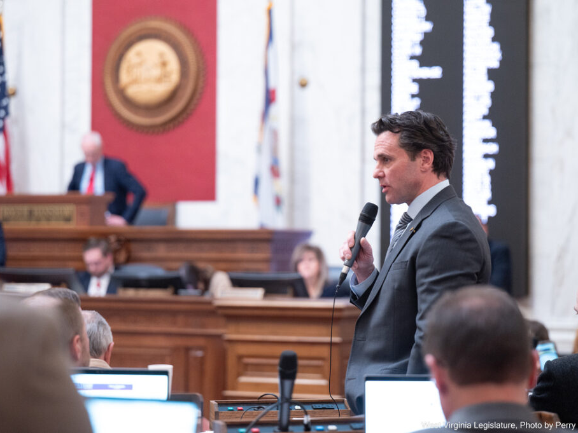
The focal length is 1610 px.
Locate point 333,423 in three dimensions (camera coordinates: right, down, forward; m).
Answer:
(0.11, 0.49, 3.81)

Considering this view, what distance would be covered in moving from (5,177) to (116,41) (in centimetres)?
212

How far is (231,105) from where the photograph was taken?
1842cm

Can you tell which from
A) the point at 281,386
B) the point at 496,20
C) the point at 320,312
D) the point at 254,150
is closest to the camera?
the point at 281,386

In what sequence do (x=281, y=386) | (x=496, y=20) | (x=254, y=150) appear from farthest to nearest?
(x=254, y=150), (x=496, y=20), (x=281, y=386)

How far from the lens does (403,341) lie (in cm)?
478

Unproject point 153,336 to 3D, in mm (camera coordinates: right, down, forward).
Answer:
(-919, 817, 10905)

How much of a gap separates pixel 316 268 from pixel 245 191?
5.96m

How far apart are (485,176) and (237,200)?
159 inches

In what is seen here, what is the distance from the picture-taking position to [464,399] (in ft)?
8.41

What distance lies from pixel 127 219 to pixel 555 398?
1171 cm

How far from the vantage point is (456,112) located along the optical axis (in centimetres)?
1517

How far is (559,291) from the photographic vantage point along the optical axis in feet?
51.9

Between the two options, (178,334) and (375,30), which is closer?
(178,334)

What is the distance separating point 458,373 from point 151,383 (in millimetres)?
1971

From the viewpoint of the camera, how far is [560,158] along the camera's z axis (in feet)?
52.0

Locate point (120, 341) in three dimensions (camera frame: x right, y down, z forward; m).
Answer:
(-1.15, 0.86, 10.98)

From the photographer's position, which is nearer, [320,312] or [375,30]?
[320,312]

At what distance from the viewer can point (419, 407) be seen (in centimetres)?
397

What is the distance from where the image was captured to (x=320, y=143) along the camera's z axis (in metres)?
17.7

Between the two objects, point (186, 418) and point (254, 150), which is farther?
point (254, 150)

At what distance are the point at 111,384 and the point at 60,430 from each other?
2837 mm

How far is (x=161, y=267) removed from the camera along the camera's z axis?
1576 centimetres
